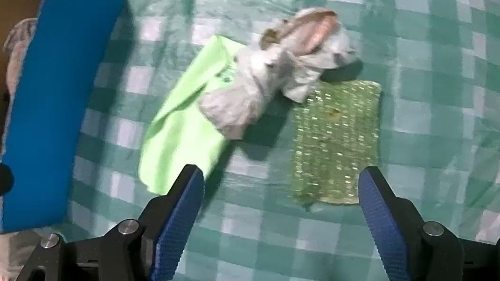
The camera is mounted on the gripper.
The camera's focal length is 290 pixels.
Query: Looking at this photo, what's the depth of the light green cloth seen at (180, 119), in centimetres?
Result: Estimated at 27 centimetres.
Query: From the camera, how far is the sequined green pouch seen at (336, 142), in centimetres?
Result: 23 centimetres from the camera.
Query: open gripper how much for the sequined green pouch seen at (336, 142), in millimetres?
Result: Maybe 73 millimetres.
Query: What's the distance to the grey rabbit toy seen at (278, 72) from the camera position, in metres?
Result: Maybe 0.23 metres.
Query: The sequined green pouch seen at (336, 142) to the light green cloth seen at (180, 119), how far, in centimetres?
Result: It's about 15 centimetres.
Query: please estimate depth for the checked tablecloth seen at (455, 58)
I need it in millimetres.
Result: Roughly 241 millimetres.
